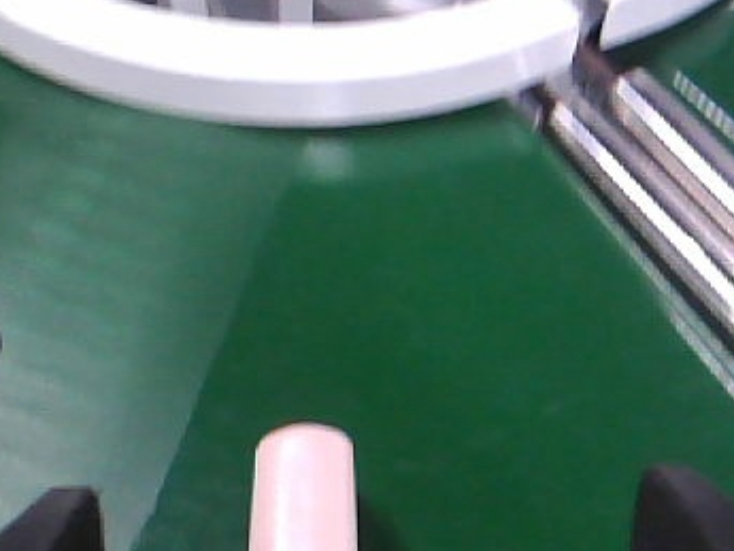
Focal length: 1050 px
am i right that the point at 79,43 is further from camera than the point at 32,447
Return a boolean. true
How far from the camera would you say the point at 558,273 is? around 530mm
Give the depth of the point at 201,413 relative to the camera. around 471mm
What's the range from the camera to the point at 698,458? around 464mm
Depth estimate for the point at 705,469, please. around 461mm
If I'm looking through this camera, how far away is the point at 660,292? around 524mm
